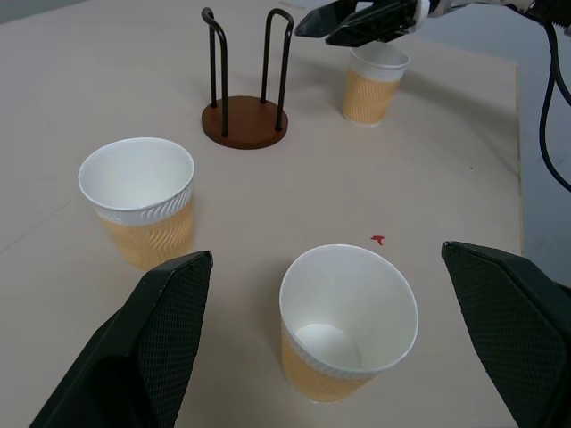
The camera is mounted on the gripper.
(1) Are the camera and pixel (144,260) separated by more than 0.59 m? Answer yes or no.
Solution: No
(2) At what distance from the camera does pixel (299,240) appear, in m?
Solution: About 0.308 m
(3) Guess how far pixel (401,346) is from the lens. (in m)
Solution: About 0.178 m
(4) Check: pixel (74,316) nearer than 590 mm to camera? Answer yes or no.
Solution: Yes
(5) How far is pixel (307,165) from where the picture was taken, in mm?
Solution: About 376 mm
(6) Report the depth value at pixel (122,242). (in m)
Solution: About 0.241 m
